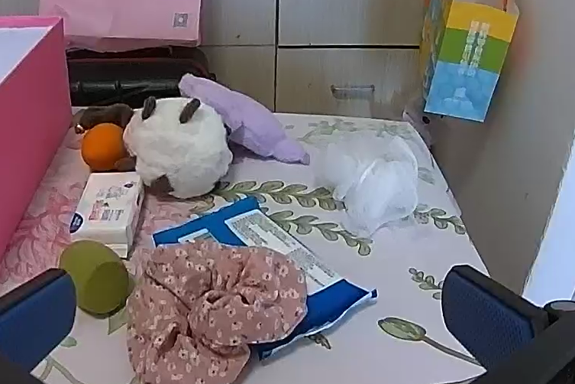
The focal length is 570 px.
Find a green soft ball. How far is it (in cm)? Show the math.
Location: (98, 272)
Edge pixels: (80, 241), (115, 312)
Apparent size = √((115 - 80)² + (312 - 241)²) = 79 px
True size ≈ 4.8 cm
Depth = focal length × true size / apparent size = 570 × 4.8 / 79 = 34.6 cm
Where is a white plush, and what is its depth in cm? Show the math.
Location: (191, 151)
Edge pixels: (162, 98), (196, 196)
Apparent size = √((196 - 162)² + (196 - 98)²) = 104 px
True size ≈ 8.0 cm
Depth = focal length × true size / apparent size = 570 × 8.0 / 104 = 43.8 cm
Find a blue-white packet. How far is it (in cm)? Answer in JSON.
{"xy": [237, 224], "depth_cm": 38.9}
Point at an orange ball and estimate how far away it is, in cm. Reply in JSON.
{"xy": [102, 144], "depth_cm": 45.7}
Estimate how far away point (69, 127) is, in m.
0.55
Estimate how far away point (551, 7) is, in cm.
66.8
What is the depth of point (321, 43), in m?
1.24
